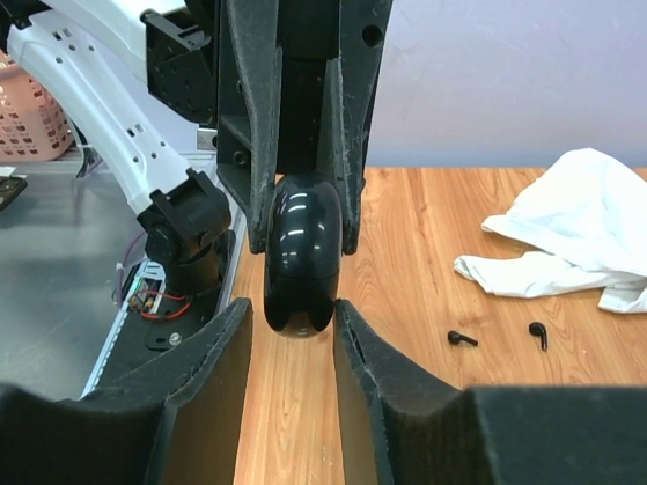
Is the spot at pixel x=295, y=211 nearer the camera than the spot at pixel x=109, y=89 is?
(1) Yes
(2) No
1
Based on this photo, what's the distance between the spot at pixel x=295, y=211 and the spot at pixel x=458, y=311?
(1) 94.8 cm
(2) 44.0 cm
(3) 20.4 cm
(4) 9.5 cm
2
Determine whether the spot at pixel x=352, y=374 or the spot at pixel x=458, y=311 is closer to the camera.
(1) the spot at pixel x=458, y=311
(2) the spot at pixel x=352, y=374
2
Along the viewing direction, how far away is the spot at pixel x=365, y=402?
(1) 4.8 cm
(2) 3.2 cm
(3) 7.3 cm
3
